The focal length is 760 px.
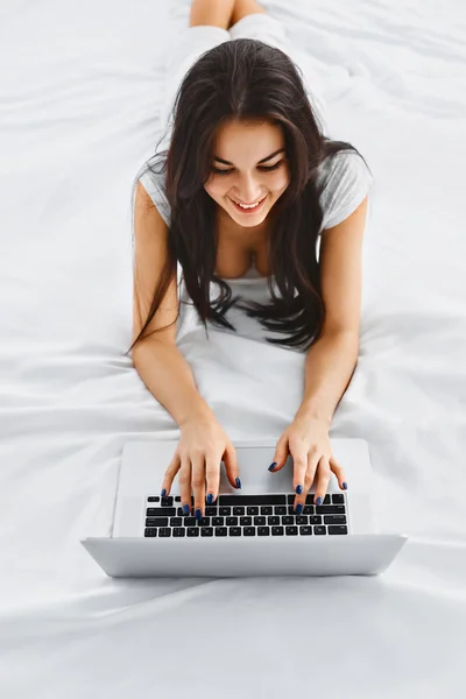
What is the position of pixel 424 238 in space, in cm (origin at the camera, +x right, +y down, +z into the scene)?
(34, -20, 136)

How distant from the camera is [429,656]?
32.8 inches

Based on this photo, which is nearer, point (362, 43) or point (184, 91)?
point (184, 91)

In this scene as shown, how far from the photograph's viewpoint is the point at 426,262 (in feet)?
4.31

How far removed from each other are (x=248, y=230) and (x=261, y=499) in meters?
0.52

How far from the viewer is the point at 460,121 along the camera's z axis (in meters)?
1.56

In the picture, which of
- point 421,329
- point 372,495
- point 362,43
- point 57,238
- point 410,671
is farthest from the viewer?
point 362,43

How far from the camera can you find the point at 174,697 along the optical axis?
0.81 m

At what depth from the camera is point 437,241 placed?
53.2 inches

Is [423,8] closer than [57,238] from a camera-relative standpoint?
No

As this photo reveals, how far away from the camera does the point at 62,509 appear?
3.33ft

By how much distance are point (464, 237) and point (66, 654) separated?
956 mm

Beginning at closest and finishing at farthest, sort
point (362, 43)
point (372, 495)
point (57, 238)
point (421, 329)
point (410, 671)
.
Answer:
point (410, 671) < point (372, 495) < point (421, 329) < point (57, 238) < point (362, 43)

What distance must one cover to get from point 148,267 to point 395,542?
1.99 ft

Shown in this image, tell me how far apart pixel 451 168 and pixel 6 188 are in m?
0.87

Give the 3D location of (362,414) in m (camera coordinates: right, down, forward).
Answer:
(0.19, 0.09, 1.08)

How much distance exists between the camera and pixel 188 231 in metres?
1.17

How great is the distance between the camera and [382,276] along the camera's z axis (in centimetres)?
131

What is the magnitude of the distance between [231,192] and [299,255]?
0.76 ft

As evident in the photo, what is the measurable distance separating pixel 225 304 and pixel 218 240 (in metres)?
0.11

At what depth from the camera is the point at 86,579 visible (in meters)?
0.94

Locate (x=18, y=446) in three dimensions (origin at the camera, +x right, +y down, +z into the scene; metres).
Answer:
(-0.31, 0.14, 1.08)
